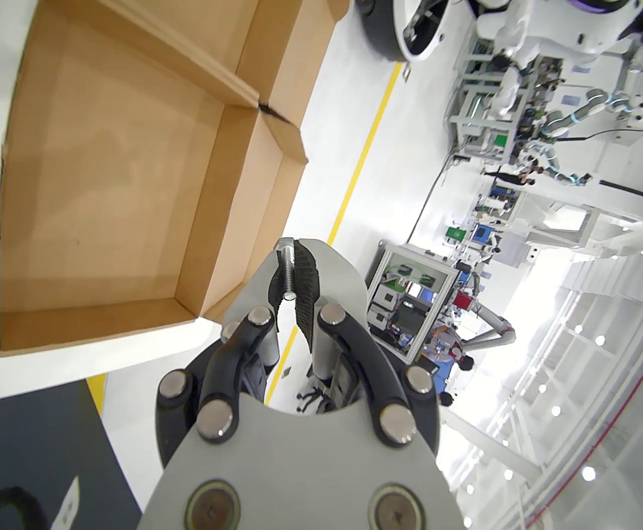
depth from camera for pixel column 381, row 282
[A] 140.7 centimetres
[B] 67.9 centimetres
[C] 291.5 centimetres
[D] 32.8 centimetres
[C] 291.5 centimetres

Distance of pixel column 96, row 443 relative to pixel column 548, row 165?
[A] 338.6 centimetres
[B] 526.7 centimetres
[B] 526.7 centimetres

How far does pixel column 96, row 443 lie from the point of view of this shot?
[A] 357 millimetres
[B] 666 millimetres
[B] 666 millimetres

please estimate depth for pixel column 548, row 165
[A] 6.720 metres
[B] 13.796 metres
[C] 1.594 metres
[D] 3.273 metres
[D] 3.273 metres

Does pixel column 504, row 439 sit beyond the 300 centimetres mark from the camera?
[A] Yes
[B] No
[A] Yes

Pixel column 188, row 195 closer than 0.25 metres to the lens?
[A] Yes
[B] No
[B] No

